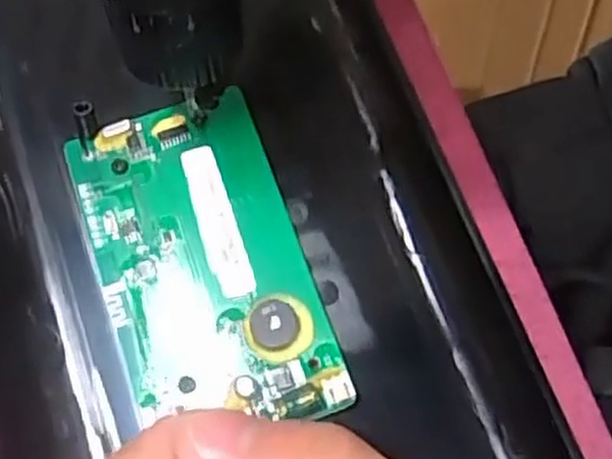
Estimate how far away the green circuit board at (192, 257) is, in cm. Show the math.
Edges: (179, 104), (274, 419)
Real size ~ 9.8 cm
Apparent size = sqrt((274 - 179)**2 + (419 - 104)**2) = 329 px
Focal length ~ 790 px
Depth = focal length * real size / apparent size = 790 * 9.8 / 329 = 23.5 cm
